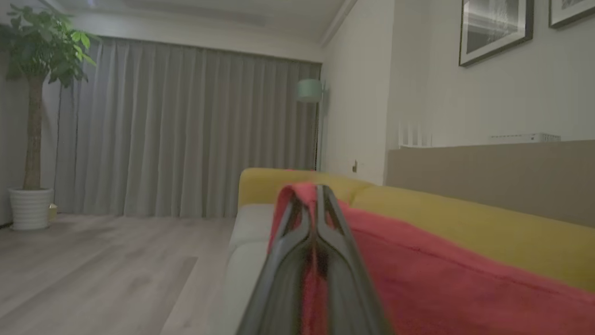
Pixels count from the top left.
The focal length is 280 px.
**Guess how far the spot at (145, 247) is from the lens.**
I'd estimate 2.33 m.

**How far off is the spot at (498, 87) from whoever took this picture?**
About 1.28 m from the camera.

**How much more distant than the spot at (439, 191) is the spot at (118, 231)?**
Estimated 1.45 m.

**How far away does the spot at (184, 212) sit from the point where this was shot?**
That's 3.50 m.

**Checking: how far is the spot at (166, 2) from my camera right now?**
Approximately 3.09 m.

